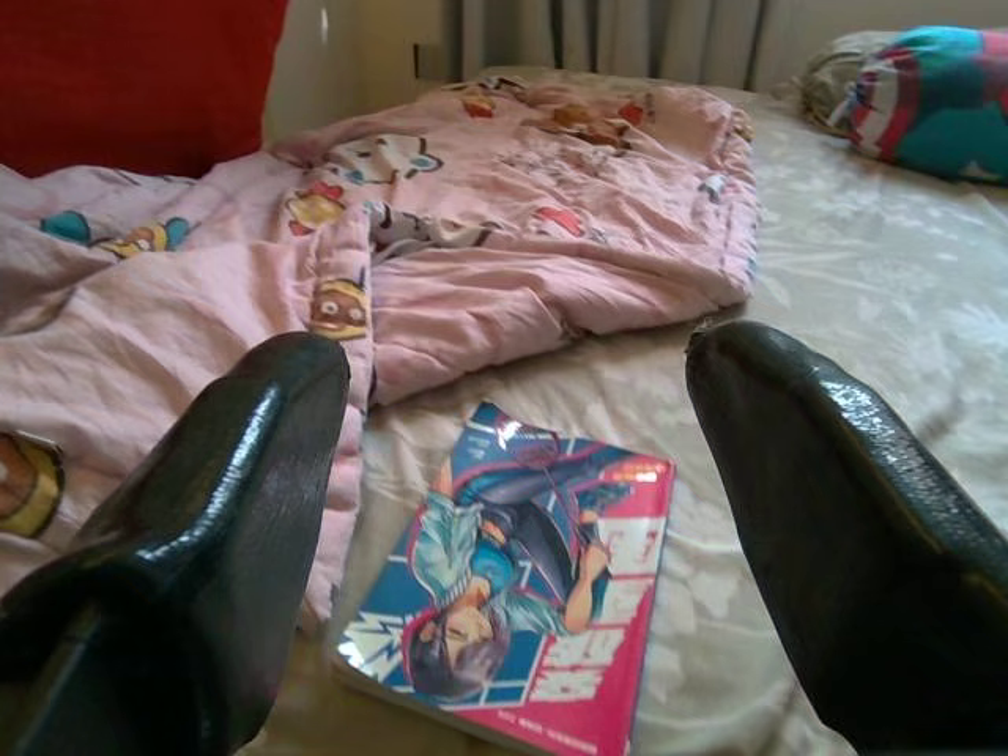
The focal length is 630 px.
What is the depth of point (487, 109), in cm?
111.2
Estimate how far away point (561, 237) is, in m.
0.688
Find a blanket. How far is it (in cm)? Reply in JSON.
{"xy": [457, 232], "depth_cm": 66.2}
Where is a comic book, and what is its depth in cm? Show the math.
Position in the image: (501, 618)
Edges: (399, 543), (647, 621)
Size in the image = √((647 - 399)² + (621 - 543)²) = 260 px
Real size ≈ 14.7 cm
Depth = focal length · real size / size in the image = 630 · 14.7 / 260 = 35.6 cm
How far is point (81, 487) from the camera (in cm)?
34.7
